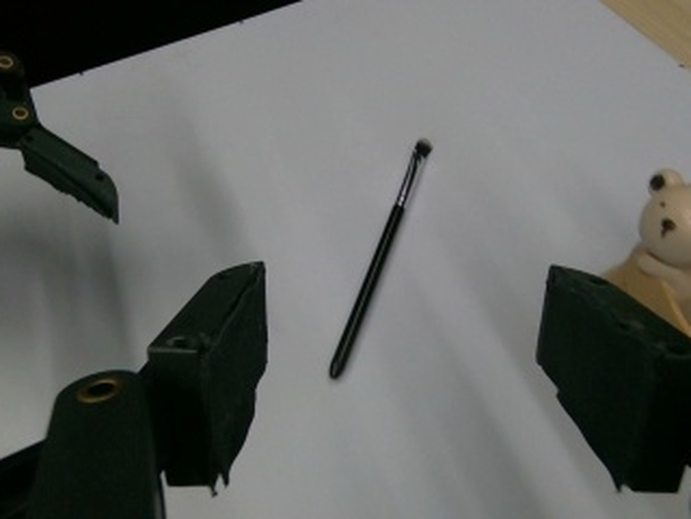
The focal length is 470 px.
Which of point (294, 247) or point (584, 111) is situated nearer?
point (294, 247)

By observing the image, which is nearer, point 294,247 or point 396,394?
point 396,394

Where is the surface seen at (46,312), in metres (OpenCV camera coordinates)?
(-0.162, 0.029, 0.258)

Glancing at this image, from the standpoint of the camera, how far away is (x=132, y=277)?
0.264m

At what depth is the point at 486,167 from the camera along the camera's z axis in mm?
279

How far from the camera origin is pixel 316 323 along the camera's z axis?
0.241 meters

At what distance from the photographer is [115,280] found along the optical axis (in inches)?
10.42

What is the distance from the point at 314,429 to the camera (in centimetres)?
21.6

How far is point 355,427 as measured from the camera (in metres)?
0.214

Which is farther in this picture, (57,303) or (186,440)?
(57,303)

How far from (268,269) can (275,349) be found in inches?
1.81

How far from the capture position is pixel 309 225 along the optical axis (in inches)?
10.67

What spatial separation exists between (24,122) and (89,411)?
0.163m

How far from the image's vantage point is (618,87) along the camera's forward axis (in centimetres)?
30.2

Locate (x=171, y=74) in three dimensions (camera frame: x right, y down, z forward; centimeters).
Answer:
(-12.6, -13.4, 34.3)

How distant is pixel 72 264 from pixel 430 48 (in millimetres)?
275

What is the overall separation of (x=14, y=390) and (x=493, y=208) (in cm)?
26.9
